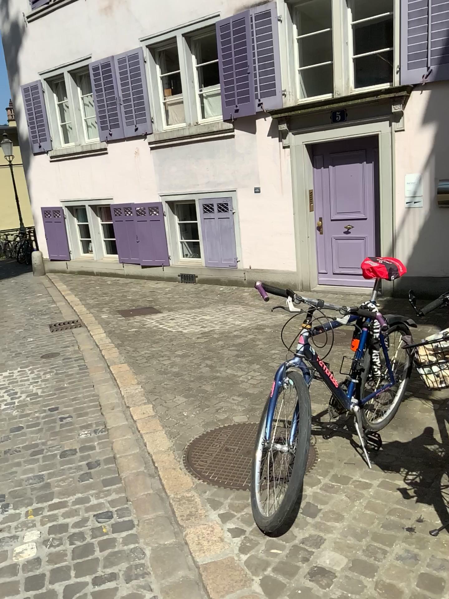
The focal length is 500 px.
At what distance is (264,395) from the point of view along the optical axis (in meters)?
3.50

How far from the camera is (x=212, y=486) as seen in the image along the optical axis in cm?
240

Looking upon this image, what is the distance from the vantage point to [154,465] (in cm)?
268

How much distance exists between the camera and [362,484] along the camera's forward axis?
2.36 m

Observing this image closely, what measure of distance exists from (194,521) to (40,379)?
253cm

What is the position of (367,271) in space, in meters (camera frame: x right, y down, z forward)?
(0.74, -0.14, 2.62)

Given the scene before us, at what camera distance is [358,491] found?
230 cm

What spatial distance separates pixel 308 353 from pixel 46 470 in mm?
1613

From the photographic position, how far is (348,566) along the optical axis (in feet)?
5.97

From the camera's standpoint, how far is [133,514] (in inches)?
89.9

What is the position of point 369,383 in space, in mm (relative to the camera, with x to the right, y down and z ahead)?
(732, 436, 2535)

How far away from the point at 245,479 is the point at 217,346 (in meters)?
2.27

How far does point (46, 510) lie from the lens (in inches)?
93.5

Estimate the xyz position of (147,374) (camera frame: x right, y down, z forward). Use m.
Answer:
(-0.63, 0.62, 4.05)

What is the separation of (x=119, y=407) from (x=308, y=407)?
1758 mm

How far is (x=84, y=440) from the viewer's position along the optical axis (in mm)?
3064

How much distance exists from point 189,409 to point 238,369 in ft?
2.53

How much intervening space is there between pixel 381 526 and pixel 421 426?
1.02m
